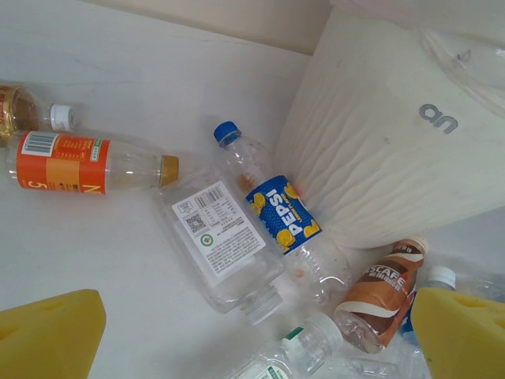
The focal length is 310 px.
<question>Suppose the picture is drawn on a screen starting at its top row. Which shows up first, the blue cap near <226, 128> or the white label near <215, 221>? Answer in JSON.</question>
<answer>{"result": "the blue cap"}</answer>
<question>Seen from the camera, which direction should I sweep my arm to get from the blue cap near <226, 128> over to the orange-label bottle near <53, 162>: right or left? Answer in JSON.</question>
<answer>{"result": "left"}</answer>
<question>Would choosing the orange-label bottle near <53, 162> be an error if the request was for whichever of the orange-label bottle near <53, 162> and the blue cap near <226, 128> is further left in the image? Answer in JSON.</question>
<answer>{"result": "no"}</answer>
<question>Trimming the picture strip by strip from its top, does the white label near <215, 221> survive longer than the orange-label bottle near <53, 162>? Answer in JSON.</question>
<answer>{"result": "yes"}</answer>
